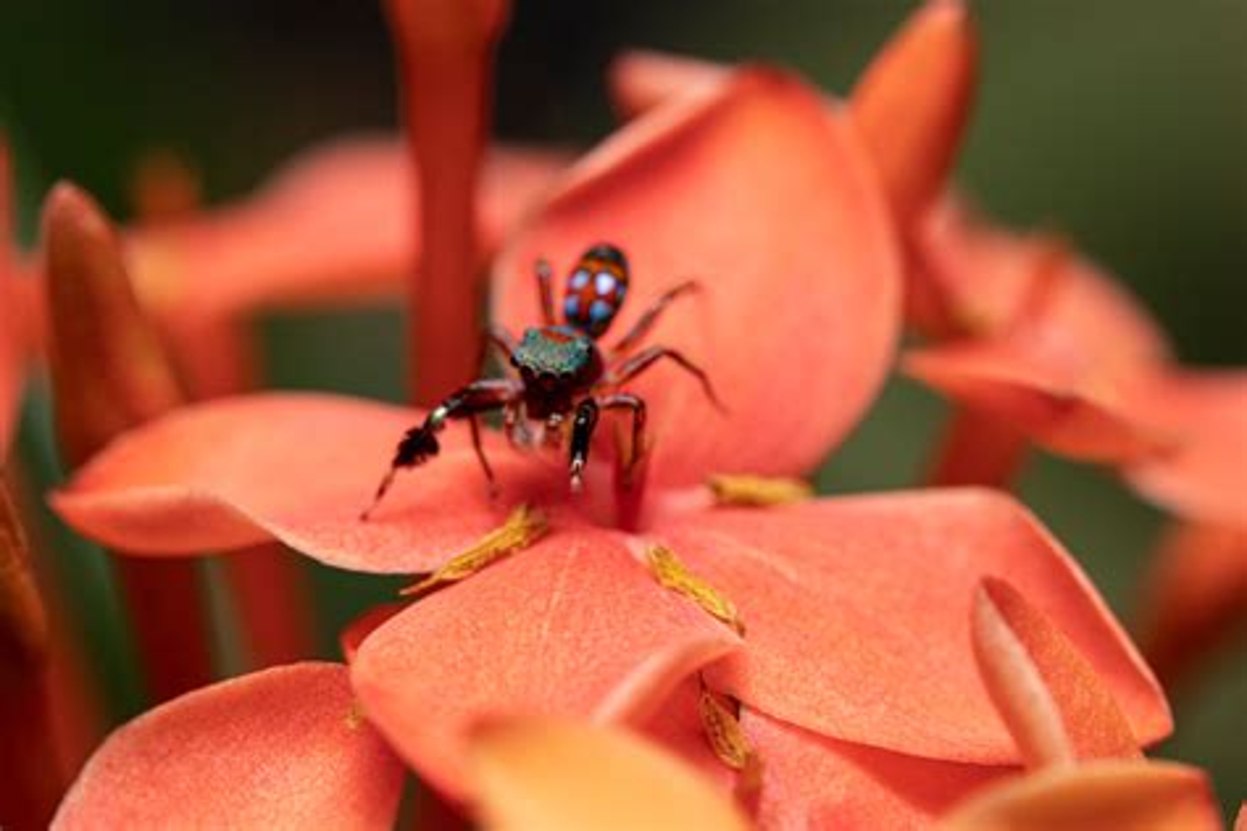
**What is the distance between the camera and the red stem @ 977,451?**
~84 mm.

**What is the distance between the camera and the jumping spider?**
~69 mm.

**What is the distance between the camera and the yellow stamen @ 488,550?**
~66 mm.

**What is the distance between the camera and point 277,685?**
~64 mm.

